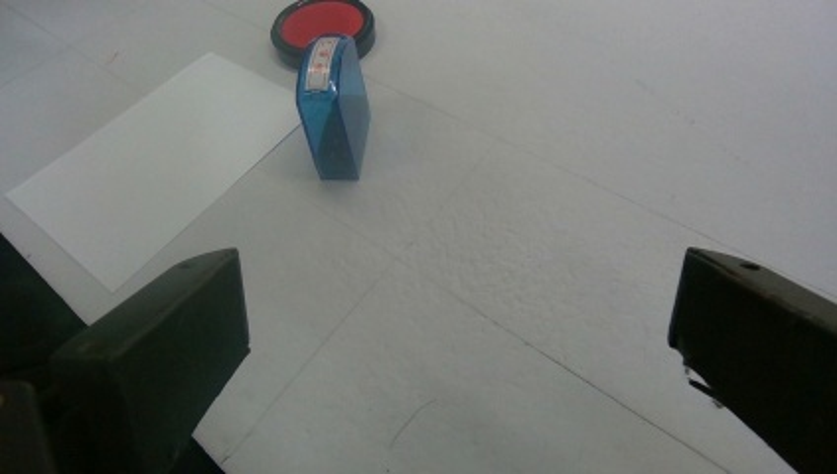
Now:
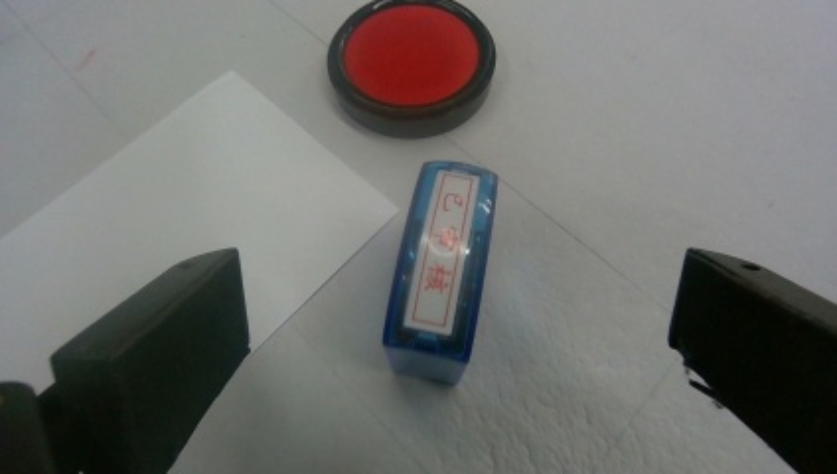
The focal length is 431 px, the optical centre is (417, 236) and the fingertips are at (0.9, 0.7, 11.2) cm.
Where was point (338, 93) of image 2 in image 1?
[278, 48]
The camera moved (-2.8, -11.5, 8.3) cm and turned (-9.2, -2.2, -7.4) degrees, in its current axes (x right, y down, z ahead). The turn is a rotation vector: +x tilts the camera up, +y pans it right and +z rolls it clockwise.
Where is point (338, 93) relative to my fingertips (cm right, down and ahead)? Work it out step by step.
In image 1: (278, 48)
Lens distortion: small
Without the rotation = (278, 48) rotated by (9.2, 2.2, 7.4) degrees = (316, -56)
Disparity in y = -56 − 93 = -149 px
Pixels from centre = -56 − 236 = -292 px
Depth = (focal length × move down − pixels from centre × move ahead) / disparity = (431 × (-11.5) − (-292) × 8.3) / (-149) = (-4956.5 − (-2423.6)) / (-149) = -2532.9 / (-149) = 17.0 cm
Right of the camera = (x − centre x) × depth / focal length = (338 − 417) × 17.0 / 431 = -3.1 cm
Down from the camera = (y − centre y) × depth / focal length = (93 − 236) × 17.0 / 431 = -5.6 cm
From the fingertips = (right, down, depth) − fingertips = (-3.1, -5.6, 17.0) − (0.9, 0.7, 11.2) = (-4.0, -6.3, 5.8) cm
Is that point where the fingertips would close? no
